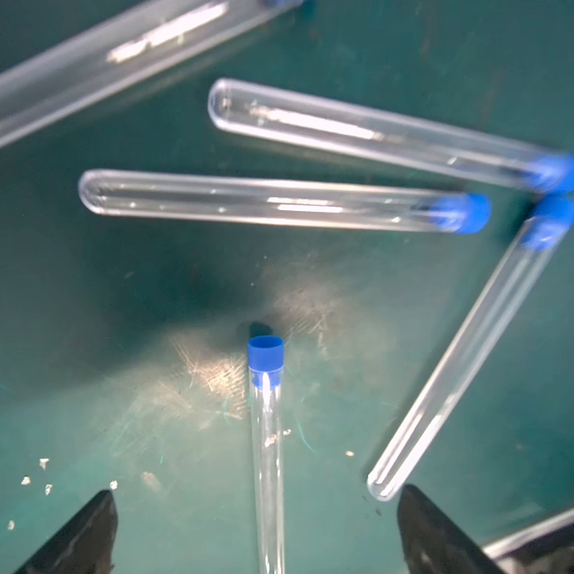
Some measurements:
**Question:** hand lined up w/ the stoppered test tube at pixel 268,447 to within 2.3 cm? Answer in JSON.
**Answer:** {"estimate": false}

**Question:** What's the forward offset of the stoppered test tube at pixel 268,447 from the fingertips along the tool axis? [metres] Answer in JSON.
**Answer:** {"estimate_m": 0.052}

